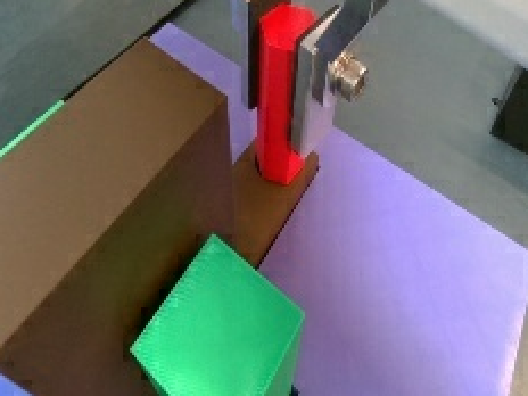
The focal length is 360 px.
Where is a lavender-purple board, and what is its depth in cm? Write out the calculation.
Position in the image: (415, 306)
Edge pixels: (293, 298), (518, 344)
Apparent size = sqrt((518 - 293)^2 + (344 - 298)^2) = 230 px
True size: about 8.8 cm
Depth = focal length * true size / apparent size = 360 * 8.8 / 230 = 13.8 cm
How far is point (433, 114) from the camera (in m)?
0.275
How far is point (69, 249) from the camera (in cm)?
6.8
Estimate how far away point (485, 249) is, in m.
0.157
